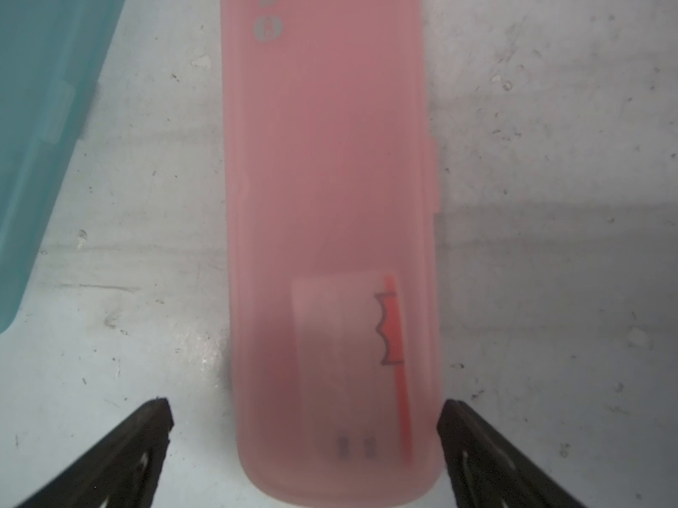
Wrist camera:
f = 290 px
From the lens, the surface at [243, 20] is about 108 mm away.
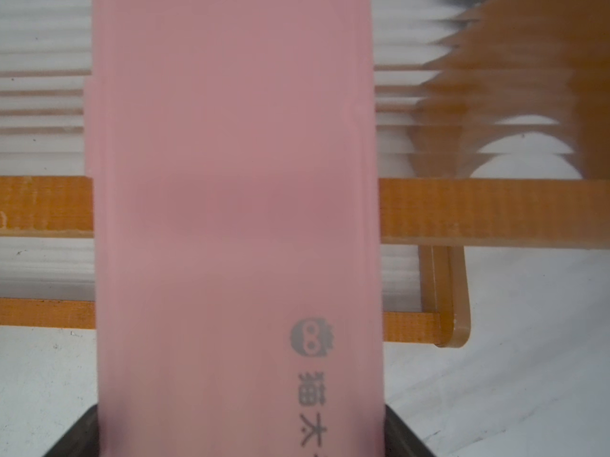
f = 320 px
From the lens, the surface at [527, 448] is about 256 mm away.
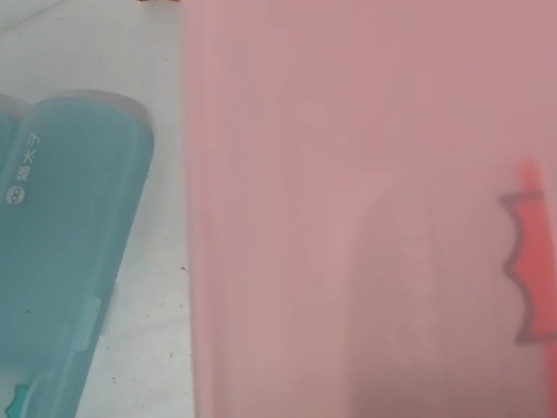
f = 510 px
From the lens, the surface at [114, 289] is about 312 mm away.
